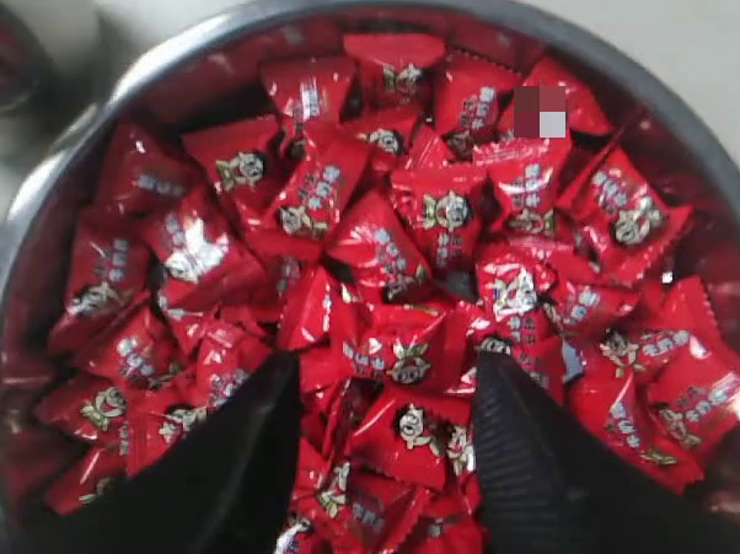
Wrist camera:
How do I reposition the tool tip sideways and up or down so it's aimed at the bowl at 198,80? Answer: Adjust 56 mm to the left and 51 mm up.
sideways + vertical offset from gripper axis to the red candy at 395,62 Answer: Go 3 mm to the right and 57 mm up.
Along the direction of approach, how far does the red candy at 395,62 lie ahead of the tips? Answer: Roughly 85 mm.
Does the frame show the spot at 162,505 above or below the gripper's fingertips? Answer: The spot at 162,505 appears below the gripper's fingertips in the frame.
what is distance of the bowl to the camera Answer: Estimated at 182 mm.
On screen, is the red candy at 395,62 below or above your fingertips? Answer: The red candy at 395,62 appears above the fingertips in the picture.
